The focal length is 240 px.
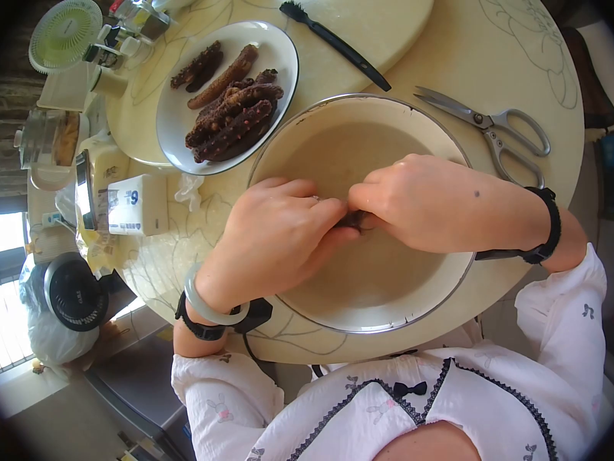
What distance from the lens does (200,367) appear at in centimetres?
23.1

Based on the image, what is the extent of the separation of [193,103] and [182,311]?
235mm

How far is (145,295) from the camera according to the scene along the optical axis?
1.235 feet

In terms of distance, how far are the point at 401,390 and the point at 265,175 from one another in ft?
0.901

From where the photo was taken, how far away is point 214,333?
0.730 ft

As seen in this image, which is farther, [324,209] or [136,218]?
[136,218]

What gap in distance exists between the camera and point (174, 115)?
23.8 cm

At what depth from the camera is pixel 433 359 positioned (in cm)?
23.0

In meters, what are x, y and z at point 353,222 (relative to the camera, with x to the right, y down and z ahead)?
(0.041, -0.007, 0.203)

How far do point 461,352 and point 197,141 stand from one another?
37.5cm

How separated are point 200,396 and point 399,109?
36.7cm

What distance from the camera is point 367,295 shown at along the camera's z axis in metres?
0.219

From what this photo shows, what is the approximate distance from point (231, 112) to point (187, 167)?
76 mm

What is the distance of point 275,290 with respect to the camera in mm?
183

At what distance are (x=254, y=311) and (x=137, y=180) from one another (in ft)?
0.836

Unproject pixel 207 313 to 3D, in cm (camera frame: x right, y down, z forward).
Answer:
(-8.6, 7.1, 18.1)

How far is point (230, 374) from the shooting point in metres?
0.242

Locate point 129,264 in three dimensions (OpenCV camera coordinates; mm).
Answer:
(-370, 72, 384)

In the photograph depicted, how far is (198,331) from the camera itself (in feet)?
0.704
